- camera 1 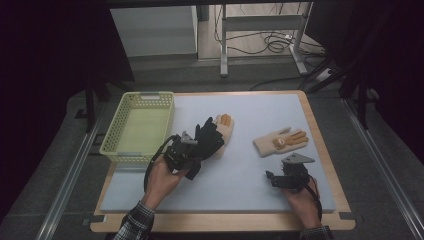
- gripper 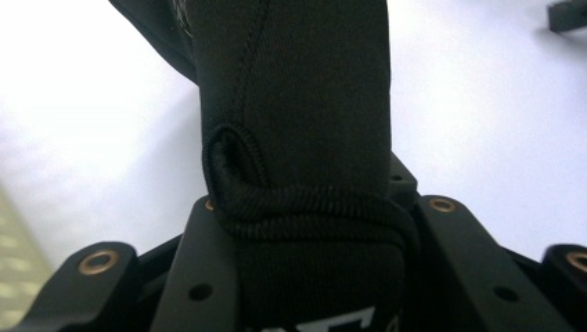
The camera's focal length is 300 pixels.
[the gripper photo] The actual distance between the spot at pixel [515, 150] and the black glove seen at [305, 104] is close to 0.194 metres.
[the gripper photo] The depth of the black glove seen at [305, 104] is 0.060 metres.
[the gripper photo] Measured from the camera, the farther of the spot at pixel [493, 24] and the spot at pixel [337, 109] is the spot at pixel [493, 24].
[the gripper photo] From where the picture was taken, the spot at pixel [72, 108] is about 0.197 metres away.
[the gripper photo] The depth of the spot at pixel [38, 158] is 0.185 metres.
